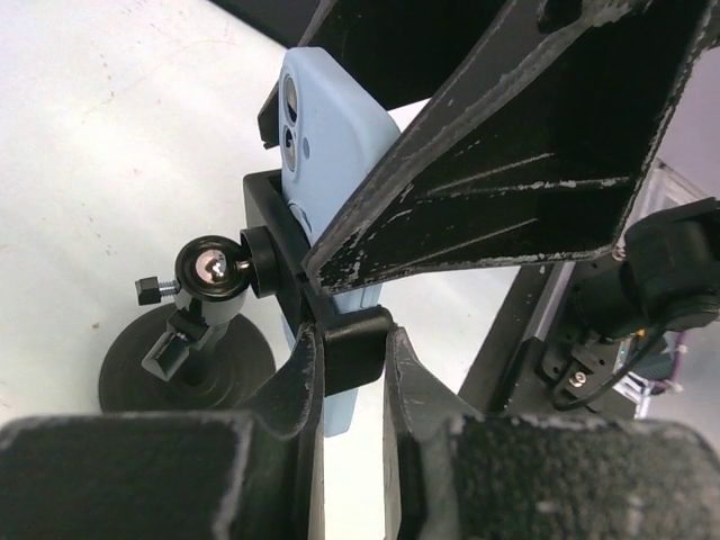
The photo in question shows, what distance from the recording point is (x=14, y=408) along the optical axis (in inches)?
10.46

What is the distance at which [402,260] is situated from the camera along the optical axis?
115 millimetres

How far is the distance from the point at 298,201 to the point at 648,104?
10.3 centimetres

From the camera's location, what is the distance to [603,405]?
1.283 feet

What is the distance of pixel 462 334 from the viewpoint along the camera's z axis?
0.388 m

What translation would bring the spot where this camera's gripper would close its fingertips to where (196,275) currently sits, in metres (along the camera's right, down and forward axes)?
(-0.058, -0.017, 0.007)

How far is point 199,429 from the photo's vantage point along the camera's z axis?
34 mm

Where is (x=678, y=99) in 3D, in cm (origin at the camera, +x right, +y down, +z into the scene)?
(6.1, -3.4, 8.5)

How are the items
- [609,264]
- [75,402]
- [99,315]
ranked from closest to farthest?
[75,402]
[99,315]
[609,264]

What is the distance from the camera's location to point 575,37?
0.076m

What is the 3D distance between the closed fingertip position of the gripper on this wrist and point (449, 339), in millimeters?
248

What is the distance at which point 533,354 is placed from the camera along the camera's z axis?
0.391m

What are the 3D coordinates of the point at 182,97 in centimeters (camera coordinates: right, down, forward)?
(-16.7, -16.2, 40.2)

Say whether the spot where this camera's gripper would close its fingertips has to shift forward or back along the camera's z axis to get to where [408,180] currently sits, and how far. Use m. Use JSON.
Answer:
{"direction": "back", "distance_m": 0.053}

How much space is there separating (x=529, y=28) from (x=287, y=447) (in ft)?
0.268

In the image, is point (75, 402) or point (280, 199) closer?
point (280, 199)

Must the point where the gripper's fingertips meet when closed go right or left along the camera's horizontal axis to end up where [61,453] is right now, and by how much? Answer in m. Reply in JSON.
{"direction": "left", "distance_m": 0.021}

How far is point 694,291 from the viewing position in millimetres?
311

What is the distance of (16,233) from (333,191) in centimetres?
30.0

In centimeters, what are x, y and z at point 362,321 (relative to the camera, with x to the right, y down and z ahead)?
(0.0, 1.4, 12.8)

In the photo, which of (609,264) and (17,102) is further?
(609,264)

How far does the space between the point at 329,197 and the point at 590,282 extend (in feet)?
1.201

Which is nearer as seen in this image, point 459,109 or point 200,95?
point 459,109

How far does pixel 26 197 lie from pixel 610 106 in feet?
1.240

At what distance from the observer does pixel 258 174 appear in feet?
0.568

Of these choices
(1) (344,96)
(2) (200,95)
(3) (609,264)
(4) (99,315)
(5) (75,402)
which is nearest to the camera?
(1) (344,96)
